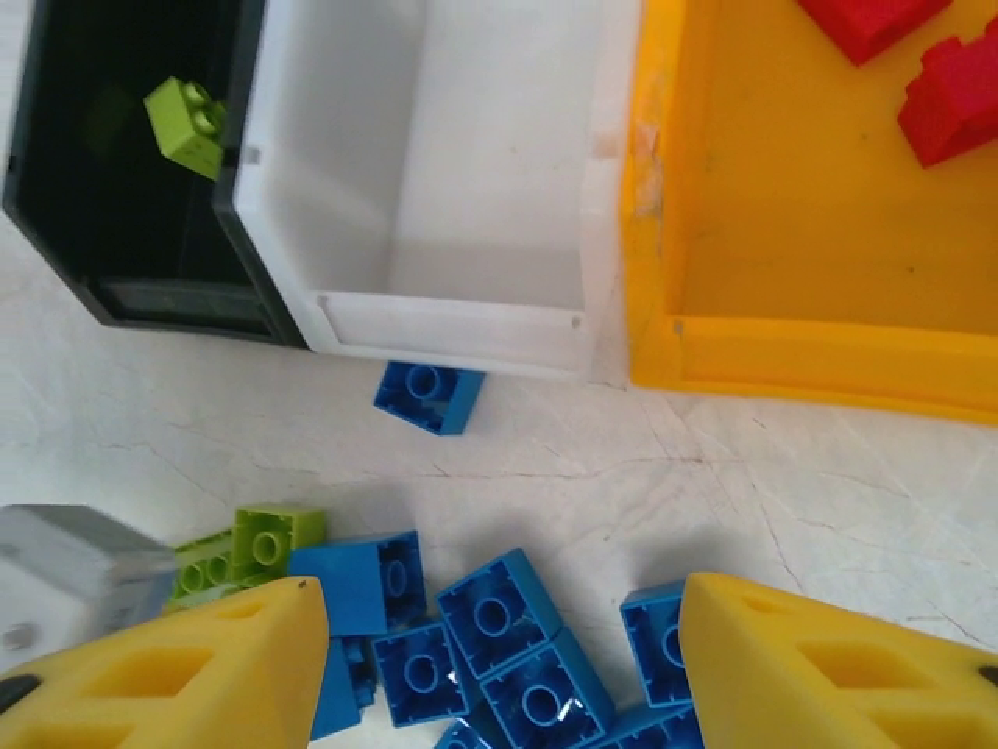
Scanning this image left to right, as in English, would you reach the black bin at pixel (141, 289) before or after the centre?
Before

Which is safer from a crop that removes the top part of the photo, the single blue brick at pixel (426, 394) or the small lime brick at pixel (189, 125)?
The single blue brick

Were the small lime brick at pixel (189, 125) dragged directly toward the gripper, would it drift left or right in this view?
Right

